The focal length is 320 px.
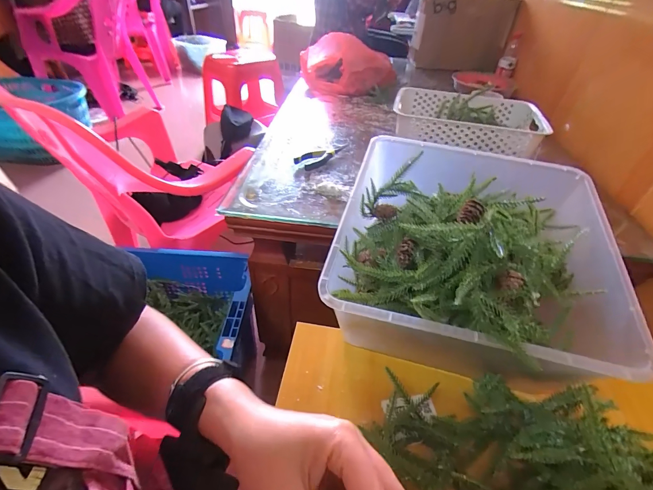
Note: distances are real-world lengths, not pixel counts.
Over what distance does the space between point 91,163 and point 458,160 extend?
0.688 meters

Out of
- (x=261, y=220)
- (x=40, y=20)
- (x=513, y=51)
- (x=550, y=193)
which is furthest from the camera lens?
(x=40, y=20)

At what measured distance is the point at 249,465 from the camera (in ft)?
0.633

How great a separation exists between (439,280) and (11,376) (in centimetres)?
31.9

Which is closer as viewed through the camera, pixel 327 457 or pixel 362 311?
pixel 327 457

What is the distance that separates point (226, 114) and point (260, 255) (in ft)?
3.617

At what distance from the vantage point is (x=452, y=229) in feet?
1.053

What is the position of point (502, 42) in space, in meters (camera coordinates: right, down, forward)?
(0.768, -0.885, 1.418)

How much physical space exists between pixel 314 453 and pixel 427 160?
43.2 centimetres

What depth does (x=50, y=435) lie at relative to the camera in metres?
0.166

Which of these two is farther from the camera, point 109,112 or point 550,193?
point 109,112

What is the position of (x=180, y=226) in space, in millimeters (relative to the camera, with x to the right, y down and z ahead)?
(-484, -62, 1075)

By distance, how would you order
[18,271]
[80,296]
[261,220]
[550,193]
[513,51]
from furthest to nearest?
[513,51] > [261,220] > [550,193] > [80,296] > [18,271]

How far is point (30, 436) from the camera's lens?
0.157 metres

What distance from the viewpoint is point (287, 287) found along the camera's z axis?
0.716 m

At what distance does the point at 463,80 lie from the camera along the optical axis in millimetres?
1369

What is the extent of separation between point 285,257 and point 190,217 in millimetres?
545

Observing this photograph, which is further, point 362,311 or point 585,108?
point 585,108

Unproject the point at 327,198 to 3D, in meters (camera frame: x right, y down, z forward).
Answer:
(0.003, -0.091, 0.628)

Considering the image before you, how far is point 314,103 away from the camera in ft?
3.998

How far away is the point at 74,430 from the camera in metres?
0.179

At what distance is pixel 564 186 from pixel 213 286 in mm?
813

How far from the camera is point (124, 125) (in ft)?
3.375
